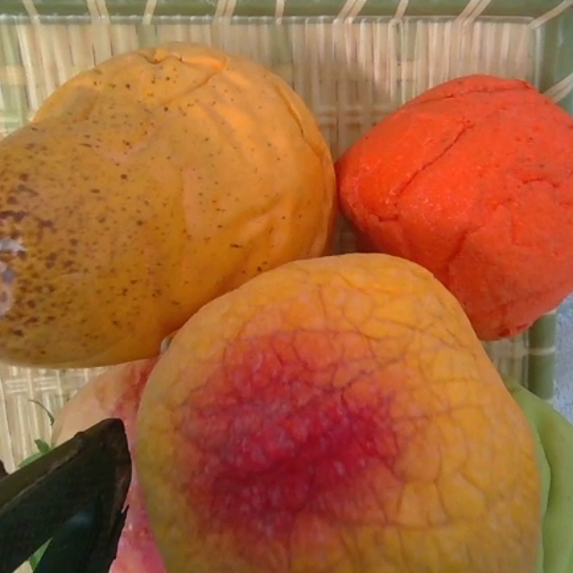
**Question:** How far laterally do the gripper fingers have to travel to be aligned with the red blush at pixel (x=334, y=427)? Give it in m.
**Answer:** Left 0.004 metres

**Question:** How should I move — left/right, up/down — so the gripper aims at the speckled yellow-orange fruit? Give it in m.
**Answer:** Left 0.033 metres, then up 0.047 metres

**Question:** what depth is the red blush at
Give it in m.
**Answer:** 0.070 metres

